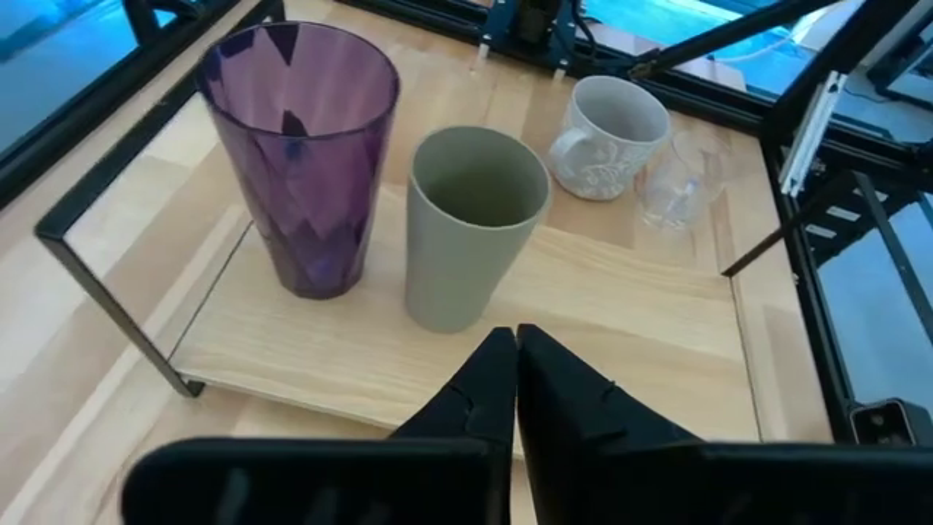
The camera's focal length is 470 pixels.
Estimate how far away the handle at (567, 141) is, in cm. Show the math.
Physical size ≈ 3.6 cm
Edges: (551, 155), (582, 130)
Size in pixels = √((582 − 551)² + (155 − 130)²) = 40 px
Distance from the camera = focal length × physical size ÷ size in pixels = 470 × 3.6 ÷ 40 = 42.3 cm
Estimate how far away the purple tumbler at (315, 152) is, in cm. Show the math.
Physical size ≈ 8.2 cm
Edges: (240, 184), (392, 120)
Size in pixels = √((392 − 240)² + (184 − 120)²) = 165 px
Distance from the camera = focal length × physical size ÷ size in pixels = 470 × 8.2 ÷ 165 = 23.4 cm
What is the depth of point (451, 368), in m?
0.320
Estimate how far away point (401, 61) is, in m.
0.580
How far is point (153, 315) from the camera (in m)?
0.339
